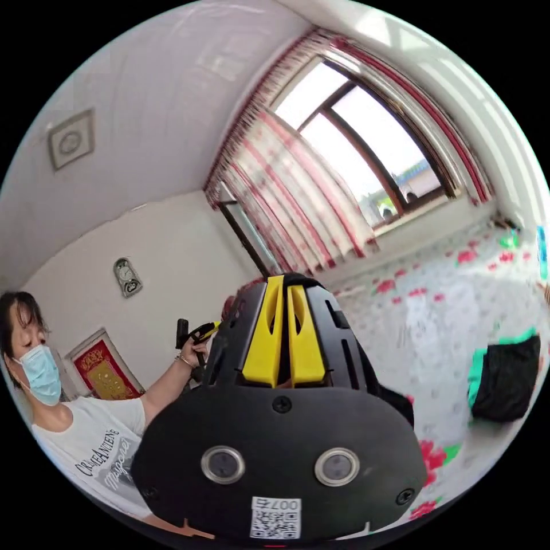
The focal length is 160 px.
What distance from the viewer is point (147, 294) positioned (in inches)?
74.99

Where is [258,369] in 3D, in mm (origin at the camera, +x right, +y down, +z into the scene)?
(-7, 37, 61)

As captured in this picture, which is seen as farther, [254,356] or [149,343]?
[149,343]

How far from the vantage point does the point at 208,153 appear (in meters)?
2.049

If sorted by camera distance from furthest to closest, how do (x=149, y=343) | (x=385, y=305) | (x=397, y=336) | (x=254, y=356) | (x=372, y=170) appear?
(x=149, y=343)
(x=372, y=170)
(x=385, y=305)
(x=397, y=336)
(x=254, y=356)

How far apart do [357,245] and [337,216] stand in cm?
41.3

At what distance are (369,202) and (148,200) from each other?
3419mm

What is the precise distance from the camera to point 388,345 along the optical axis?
2.454 ft

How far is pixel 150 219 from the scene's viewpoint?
2.150 metres

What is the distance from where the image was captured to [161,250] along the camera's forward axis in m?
2.181

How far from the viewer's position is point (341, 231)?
175.3 centimetres

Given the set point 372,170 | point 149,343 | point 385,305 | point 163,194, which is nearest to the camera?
point 385,305

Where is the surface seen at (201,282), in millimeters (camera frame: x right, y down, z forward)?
(-1210, 13, 2443)

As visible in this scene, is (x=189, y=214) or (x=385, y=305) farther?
(x=189, y=214)

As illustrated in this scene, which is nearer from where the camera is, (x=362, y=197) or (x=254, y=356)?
(x=254, y=356)

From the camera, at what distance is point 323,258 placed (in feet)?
6.801

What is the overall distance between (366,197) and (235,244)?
2333 mm

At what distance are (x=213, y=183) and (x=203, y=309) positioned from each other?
7.539 ft

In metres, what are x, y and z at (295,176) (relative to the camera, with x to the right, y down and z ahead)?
(0.243, -1.280, 1.726)

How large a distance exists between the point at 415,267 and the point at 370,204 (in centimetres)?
86.6

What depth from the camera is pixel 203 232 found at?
2.673 m

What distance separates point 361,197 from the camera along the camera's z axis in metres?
1.564

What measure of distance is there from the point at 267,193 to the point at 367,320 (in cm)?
202.6
